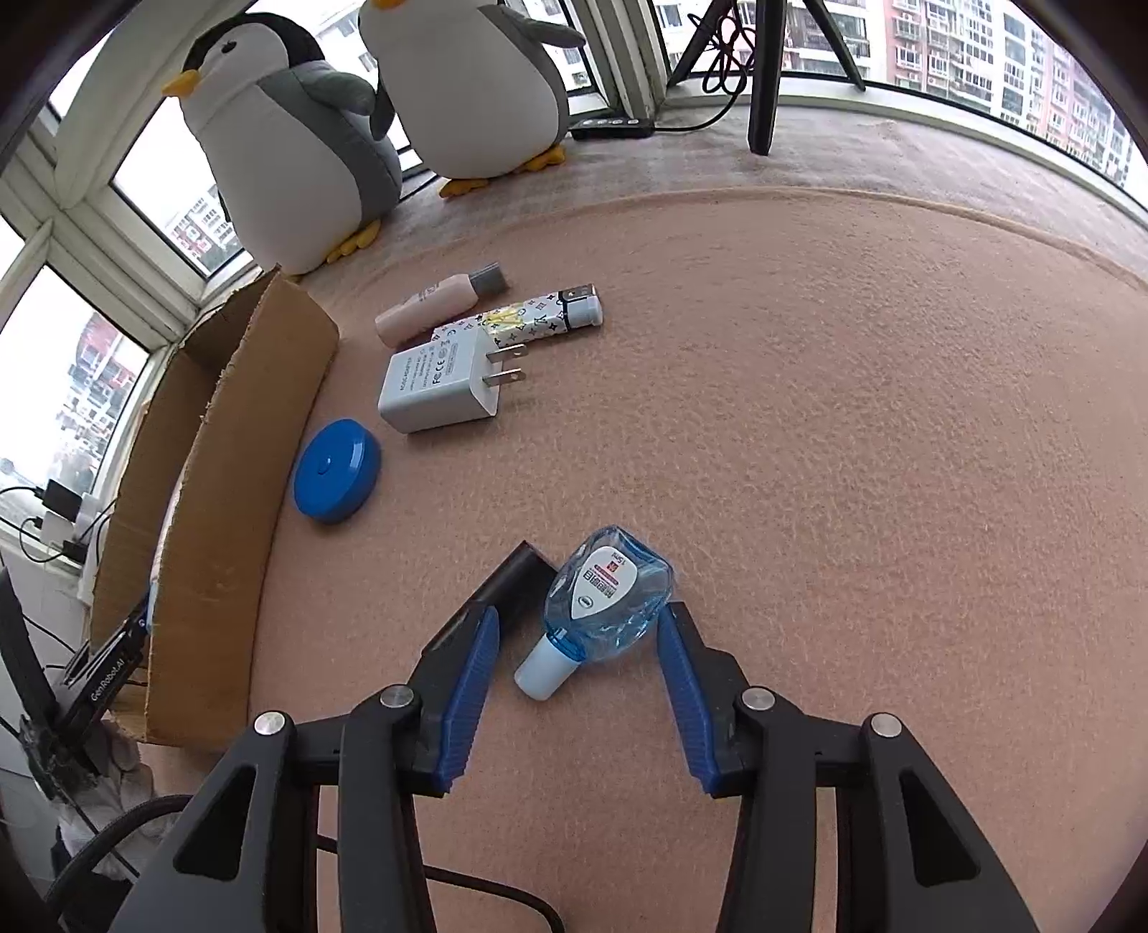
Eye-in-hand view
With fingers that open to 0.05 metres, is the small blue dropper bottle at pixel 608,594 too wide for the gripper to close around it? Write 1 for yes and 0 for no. 0
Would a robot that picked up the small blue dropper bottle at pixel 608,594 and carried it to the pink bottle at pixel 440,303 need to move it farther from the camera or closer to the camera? Farther
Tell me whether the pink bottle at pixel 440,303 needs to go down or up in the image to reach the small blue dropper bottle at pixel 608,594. Down
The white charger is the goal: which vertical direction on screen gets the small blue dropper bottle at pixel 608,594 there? Up
